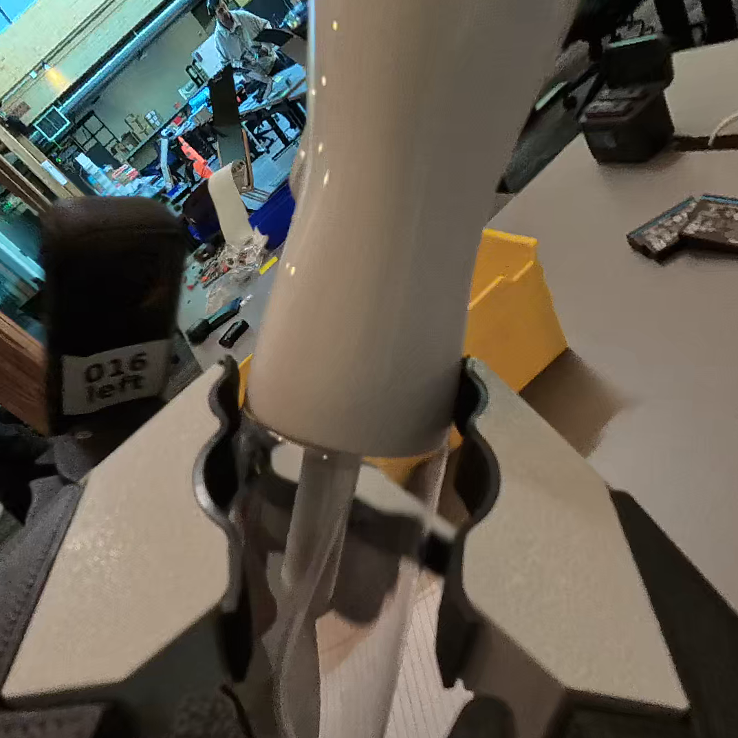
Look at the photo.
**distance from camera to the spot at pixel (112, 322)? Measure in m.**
about 0.191m

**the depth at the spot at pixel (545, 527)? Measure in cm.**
about 8.2cm

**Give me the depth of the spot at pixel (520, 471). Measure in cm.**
about 9.4cm

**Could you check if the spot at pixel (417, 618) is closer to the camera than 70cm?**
yes

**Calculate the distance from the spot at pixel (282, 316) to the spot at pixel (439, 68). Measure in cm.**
about 5.3cm

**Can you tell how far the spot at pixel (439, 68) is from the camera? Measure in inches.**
about 3.9in

